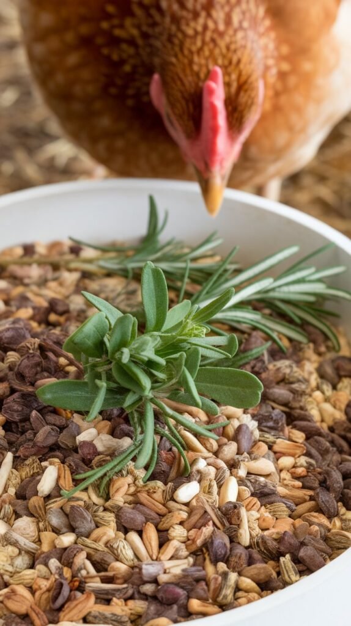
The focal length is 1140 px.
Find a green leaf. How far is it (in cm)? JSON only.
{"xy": [77, 395], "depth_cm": 34.0}
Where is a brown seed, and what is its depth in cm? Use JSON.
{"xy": [151, 540], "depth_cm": 33.6}
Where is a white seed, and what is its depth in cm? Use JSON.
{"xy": [243, 529], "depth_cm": 34.0}
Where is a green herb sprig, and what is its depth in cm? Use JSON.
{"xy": [153, 372], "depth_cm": 33.6}
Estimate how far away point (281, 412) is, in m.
0.389
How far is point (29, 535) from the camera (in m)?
0.337
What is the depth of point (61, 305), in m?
0.430
